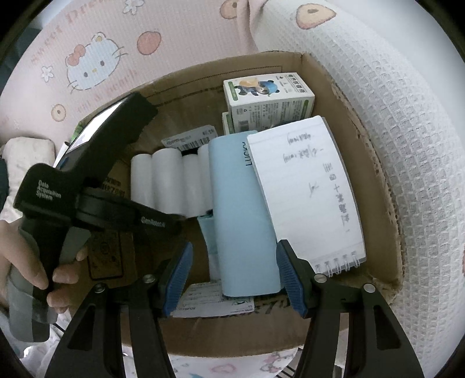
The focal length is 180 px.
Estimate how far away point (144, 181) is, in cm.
23.8
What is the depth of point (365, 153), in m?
0.104
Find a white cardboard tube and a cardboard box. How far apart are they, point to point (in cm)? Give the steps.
White cardboard tube: pixel (202, 151), depth ≈ 25.5 cm
Cardboard box: pixel (262, 103), depth ≈ 14.6 cm
Gap across the image ≈ 7.4 cm
Depth gap = 25.5 - 14.6 = 10.9 cm
Total distance = sqrt(gap across the image^2 + depth gap^2) = sqrt(7.4^2 + 10.9^2) = 13.2 cm
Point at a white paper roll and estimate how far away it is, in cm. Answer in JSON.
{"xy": [167, 160], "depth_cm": 24.0}
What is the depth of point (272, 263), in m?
0.139
